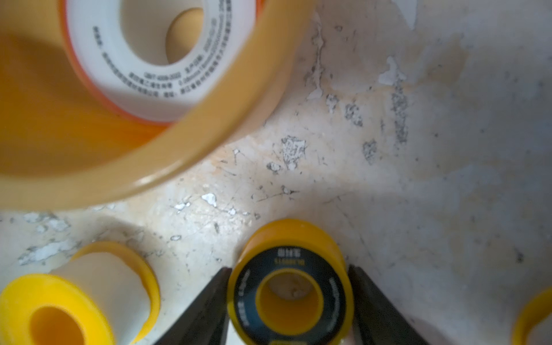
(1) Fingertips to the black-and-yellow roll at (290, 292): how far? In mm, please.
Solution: 8 millimeters.
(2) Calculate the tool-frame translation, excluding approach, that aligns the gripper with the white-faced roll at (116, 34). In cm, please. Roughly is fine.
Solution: 6 centimeters to the left, then 10 centimeters up.
